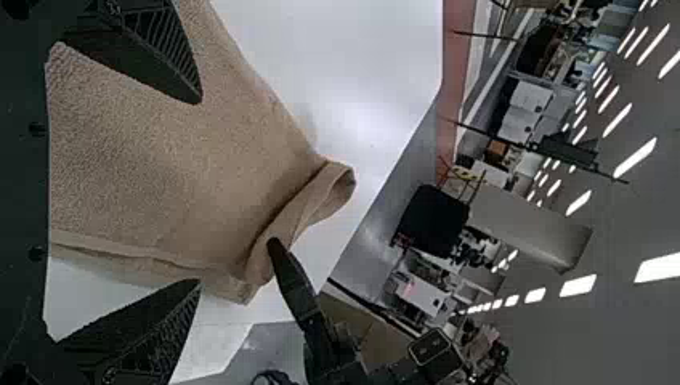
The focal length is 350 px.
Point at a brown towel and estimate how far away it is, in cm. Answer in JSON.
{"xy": [188, 180], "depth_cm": 26.8}
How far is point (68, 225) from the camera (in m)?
0.204
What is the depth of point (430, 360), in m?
0.381
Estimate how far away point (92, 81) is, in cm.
18.1
